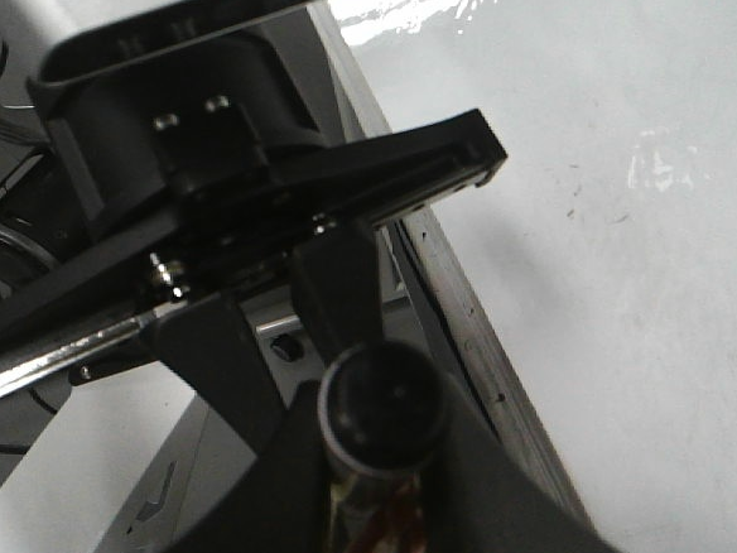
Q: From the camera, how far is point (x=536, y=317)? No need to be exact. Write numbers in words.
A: Two hundred seventy-four millimetres
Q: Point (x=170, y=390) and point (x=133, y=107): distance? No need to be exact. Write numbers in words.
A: Three hundred thirty-six millimetres
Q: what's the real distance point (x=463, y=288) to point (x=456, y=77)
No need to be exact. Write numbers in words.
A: One hundred thirty millimetres
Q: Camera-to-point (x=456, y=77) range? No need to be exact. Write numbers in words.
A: Three hundred fifty-eight millimetres
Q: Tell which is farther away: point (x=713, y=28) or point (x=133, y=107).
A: Point (x=713, y=28)
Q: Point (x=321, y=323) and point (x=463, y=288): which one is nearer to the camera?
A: Point (x=321, y=323)
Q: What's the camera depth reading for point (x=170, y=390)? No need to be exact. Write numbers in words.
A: Four hundred thirty-eight millimetres
